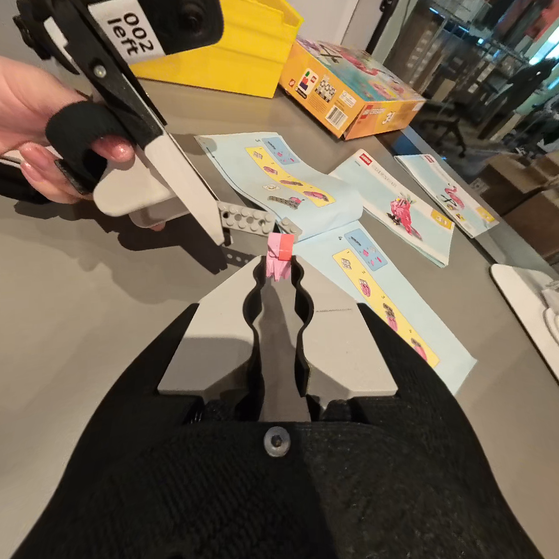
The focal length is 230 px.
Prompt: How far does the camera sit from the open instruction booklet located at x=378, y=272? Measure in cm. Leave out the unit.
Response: 26.1

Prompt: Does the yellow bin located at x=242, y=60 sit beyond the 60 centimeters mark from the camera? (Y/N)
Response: N

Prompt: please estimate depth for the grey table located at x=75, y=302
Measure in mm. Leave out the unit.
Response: 152

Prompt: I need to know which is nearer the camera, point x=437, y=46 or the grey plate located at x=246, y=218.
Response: grey plate located at x=246, y=218

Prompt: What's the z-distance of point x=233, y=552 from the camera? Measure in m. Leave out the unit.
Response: 0.037

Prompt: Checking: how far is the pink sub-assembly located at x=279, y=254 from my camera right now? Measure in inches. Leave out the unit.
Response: 5.7

